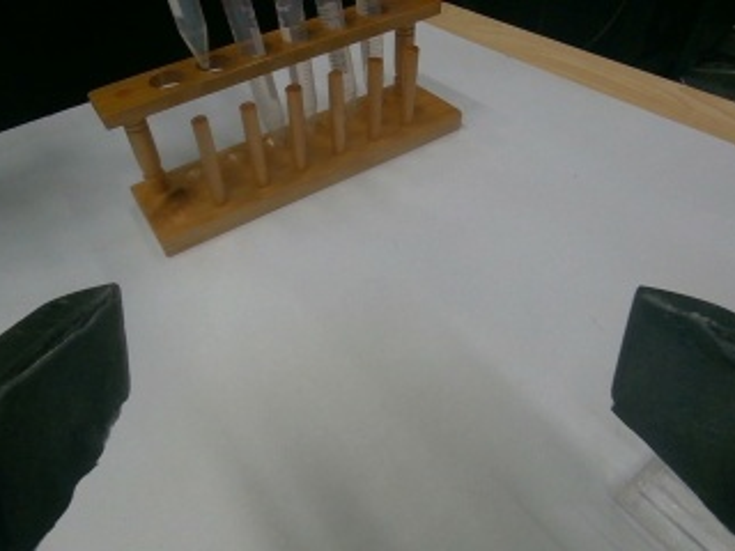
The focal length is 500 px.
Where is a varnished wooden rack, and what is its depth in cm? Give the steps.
Pixel: (242, 180)
Opposite edges: (142, 169), (417, 51)
Apparent size = sqrt((417 - 142)**2 + (169 - 51)**2) = 299 px
Physical size ~ 19.7 cm
Distance = focal length * physical size / apparent size = 500 * 19.7 / 299 = 32.9 cm
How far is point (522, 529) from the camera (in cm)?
19.3
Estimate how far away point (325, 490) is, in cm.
20.9
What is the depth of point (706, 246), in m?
0.283
